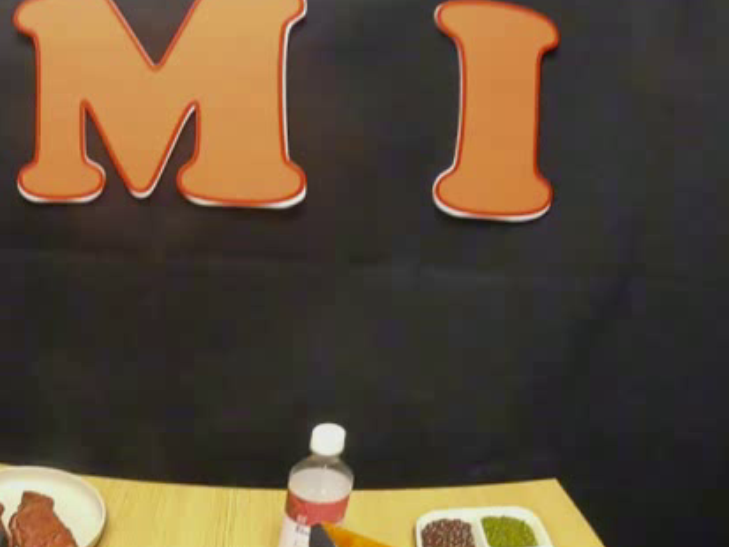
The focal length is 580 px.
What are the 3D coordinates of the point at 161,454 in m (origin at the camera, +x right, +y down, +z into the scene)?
(-0.249, 0.270, 0.678)

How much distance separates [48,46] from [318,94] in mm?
320

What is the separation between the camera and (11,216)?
59.4 cm

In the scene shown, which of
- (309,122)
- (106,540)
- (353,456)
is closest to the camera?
(106,540)

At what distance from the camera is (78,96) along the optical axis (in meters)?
0.571

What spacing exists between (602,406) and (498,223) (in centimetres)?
32.7

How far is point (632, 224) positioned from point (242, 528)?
611mm

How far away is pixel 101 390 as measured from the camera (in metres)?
0.653

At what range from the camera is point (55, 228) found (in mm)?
604

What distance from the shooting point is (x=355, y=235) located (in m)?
0.645

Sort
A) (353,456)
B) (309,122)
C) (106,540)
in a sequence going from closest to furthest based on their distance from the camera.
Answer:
1. (106,540)
2. (309,122)
3. (353,456)

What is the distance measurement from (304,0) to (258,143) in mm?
198

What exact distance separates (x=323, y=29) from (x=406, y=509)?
60.9 cm

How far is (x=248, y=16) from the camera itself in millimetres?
576

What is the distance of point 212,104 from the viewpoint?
592 mm

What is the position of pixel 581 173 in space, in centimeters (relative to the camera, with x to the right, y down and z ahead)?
(27.3, -13.5, 66.3)

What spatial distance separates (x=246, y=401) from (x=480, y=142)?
0.444m

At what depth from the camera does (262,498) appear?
0.599 meters

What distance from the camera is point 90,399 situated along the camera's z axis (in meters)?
0.654

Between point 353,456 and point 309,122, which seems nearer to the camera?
point 309,122

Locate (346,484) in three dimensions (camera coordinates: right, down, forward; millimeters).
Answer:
(-5, 198, 455)
